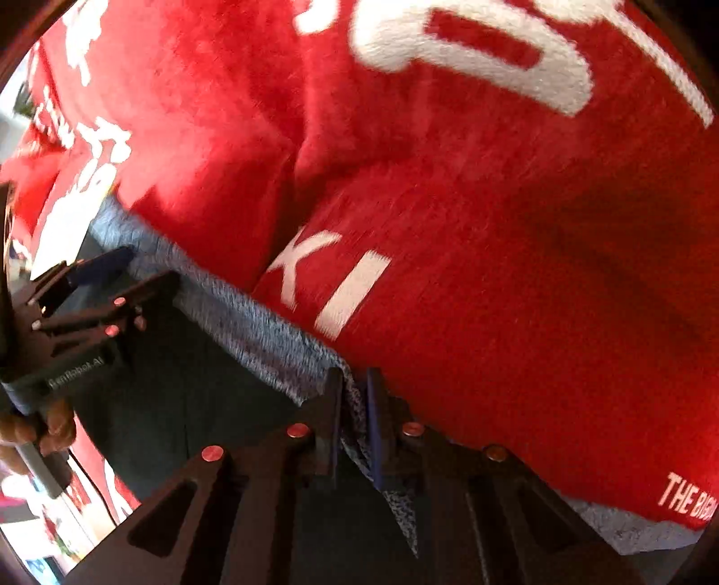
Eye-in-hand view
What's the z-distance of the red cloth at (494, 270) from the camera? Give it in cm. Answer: 12
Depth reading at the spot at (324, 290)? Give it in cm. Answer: 14
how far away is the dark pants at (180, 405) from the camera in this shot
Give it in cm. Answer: 13
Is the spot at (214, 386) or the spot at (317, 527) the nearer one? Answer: spot at (317, 527)
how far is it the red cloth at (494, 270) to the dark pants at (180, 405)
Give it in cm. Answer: 18
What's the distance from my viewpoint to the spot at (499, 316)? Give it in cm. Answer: 11
